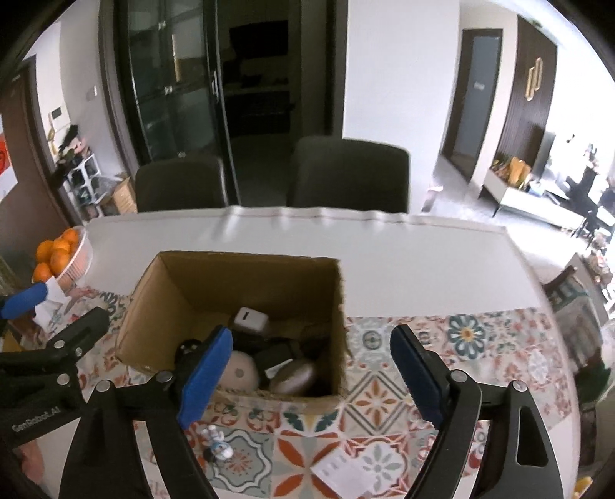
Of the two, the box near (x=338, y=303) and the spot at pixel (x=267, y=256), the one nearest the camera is the box near (x=338, y=303).
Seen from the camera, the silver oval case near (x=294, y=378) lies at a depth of 236 mm.
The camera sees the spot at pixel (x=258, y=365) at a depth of 289 mm.
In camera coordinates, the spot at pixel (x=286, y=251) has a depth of 484 mm.
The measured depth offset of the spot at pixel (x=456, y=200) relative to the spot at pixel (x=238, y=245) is 1585 mm.
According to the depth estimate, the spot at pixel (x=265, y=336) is 319 mm from the camera.
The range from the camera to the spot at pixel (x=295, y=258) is 262 mm.
